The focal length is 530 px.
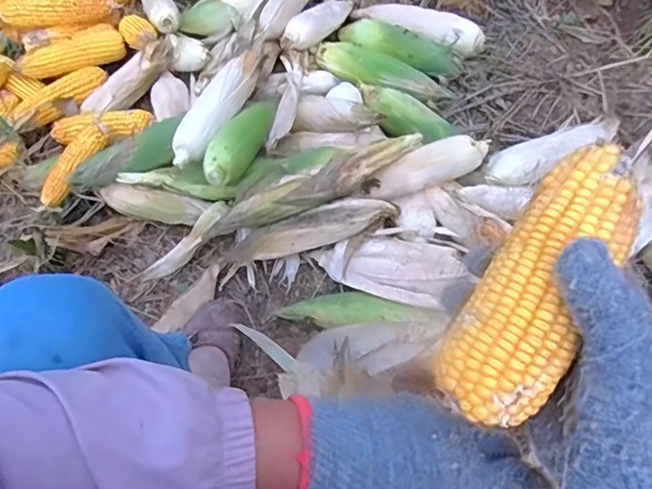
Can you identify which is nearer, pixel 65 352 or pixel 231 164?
pixel 65 352

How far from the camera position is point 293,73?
0.964 m

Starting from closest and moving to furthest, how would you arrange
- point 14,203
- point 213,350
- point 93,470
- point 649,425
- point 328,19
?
point 649,425
point 93,470
point 213,350
point 14,203
point 328,19

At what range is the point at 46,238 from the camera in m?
0.820

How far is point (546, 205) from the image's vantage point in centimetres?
27.2

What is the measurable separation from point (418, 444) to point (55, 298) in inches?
10.09

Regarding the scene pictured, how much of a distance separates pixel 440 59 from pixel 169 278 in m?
0.652

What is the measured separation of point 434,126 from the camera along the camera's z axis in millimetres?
948

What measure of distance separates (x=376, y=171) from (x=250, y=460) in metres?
0.601

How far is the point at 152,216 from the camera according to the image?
0.911 m

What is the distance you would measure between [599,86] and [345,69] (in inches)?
19.08

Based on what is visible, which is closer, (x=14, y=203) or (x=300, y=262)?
(x=300, y=262)

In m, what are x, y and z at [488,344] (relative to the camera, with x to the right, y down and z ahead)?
(0.078, 0.049, 0.260)

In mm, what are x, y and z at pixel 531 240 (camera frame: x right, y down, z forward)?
(101, -1, 268)

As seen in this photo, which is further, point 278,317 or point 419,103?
point 419,103

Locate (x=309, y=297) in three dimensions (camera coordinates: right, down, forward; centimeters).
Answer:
(-2.8, 8.7, 85.9)

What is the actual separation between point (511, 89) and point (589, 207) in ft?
2.768

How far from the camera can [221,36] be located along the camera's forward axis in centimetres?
109.9

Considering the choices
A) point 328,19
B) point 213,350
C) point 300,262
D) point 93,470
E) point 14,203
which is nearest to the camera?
point 93,470

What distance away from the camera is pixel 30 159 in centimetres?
99.2

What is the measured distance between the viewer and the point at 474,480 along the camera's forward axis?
31.0cm

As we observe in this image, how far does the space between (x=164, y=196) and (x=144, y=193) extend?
1.41 inches

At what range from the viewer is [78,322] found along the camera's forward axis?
347 millimetres
